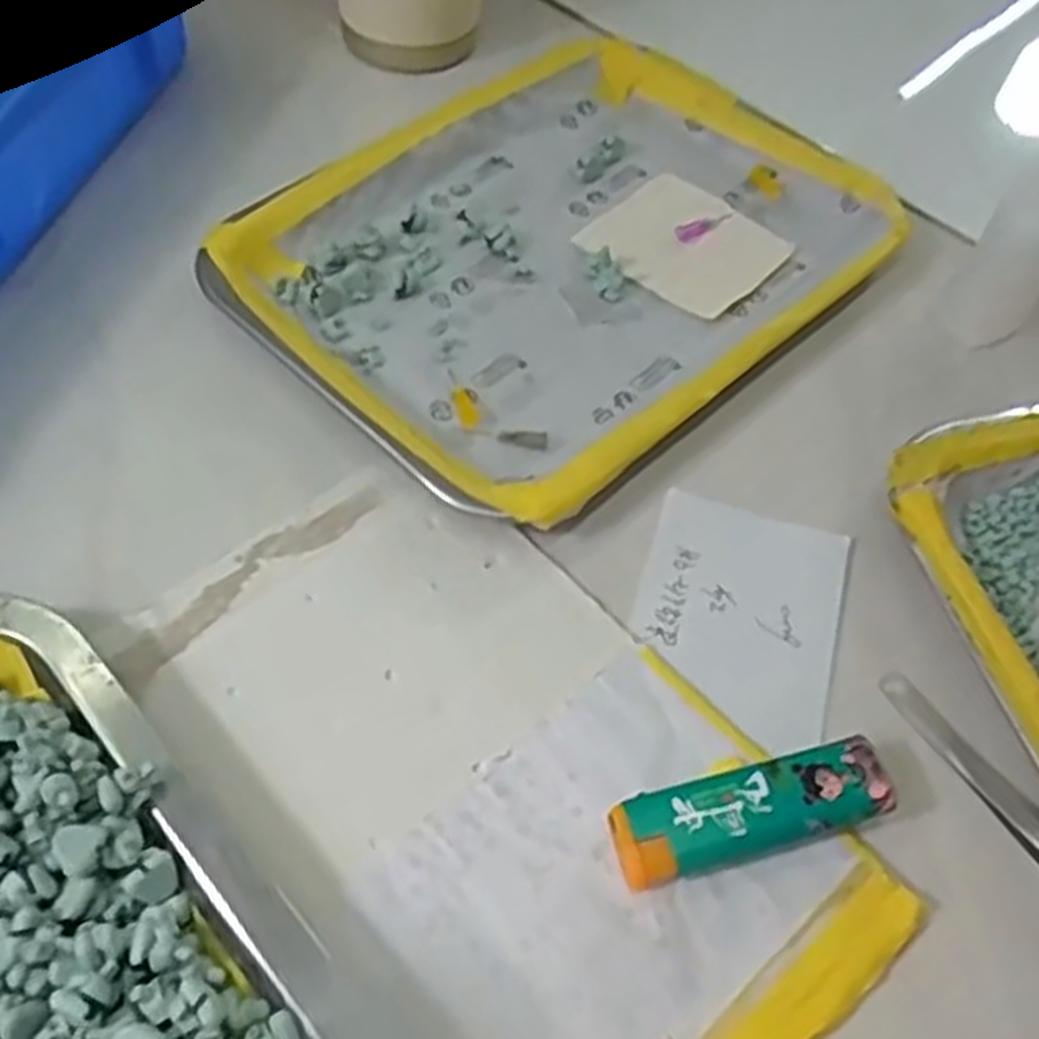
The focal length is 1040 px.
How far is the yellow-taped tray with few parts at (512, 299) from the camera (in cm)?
41.7
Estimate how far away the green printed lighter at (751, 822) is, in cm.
28.8
